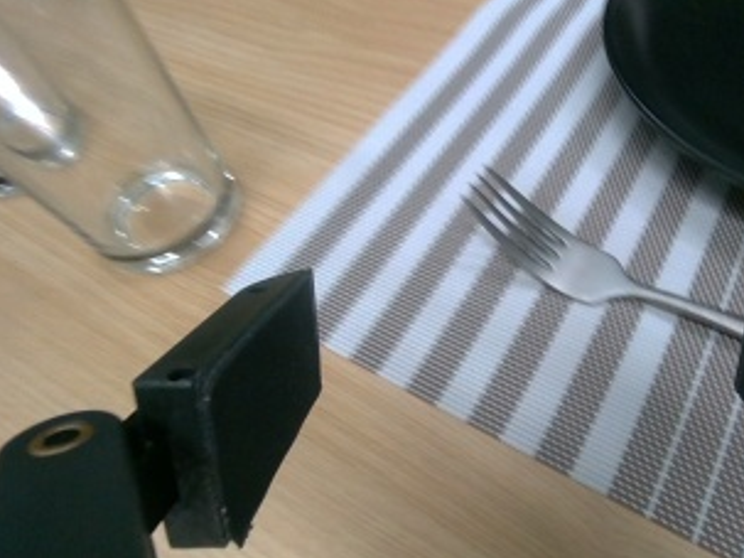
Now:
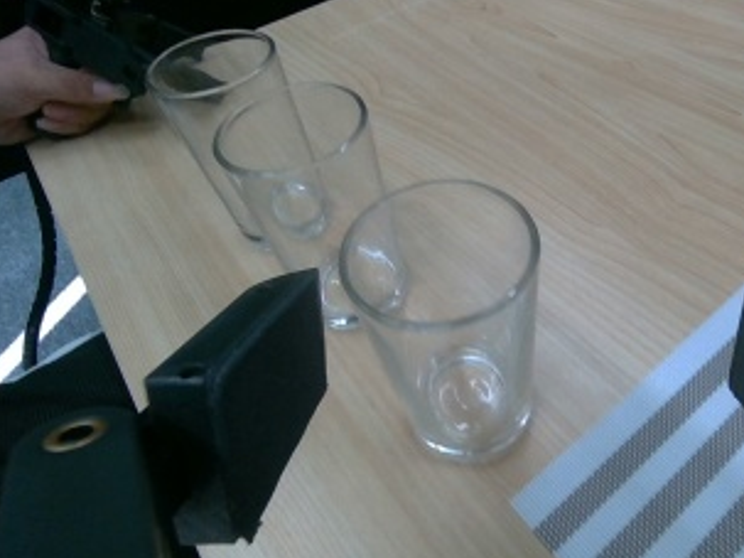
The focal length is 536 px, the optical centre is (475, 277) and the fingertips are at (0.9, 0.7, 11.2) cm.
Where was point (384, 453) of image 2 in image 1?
[74, 293]
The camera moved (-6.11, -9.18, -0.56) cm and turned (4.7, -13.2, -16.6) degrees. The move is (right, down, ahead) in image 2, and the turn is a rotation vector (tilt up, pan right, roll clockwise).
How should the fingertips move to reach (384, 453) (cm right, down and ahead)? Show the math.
In image 1: (74, 293)
Lens distortion: small
With the camera's turn undone = (74, 293) rotated by (-4.7, 13.2, 16.6) degrees = (244, 248)
Parallax in y = 248 - 453 = -205 px
Pixels from centre = 248 - 277 = -29 px
Depth = (focal length * move down - pixels from centre * move ahead) / parallax = (536 * (-9.18) - (-29) * (-0.56)) / (-205) = (-4920.48 - 16.24) / (-205) = -4936.72 / (-205) = 24.1 cm
Right of the camera = (x - centre x) * depth / focal length = (384 - 475) * 24.1 / 536 = -4.1 cm
Down from the camera = (y - centre y) * depth / focal length = (453 - 277) * 24.1 / 536 = 7.9 cm
From the fingertips = (right, down, depth) - fingertips = (-4.1, 7.9, 24.1) - (0.9, 0.7, 11.2) = (-5.0, 7.2, 12.9) cm
Between the fingers? no
